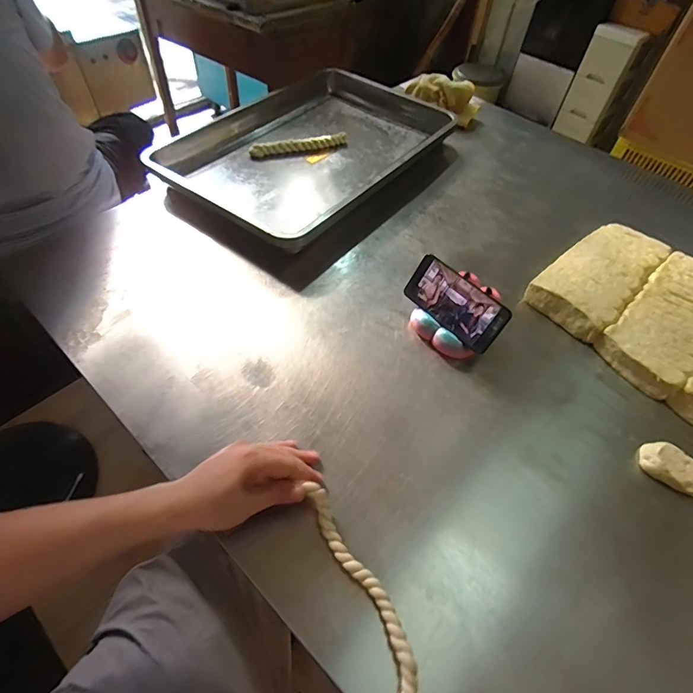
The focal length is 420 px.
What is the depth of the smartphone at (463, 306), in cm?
61.3
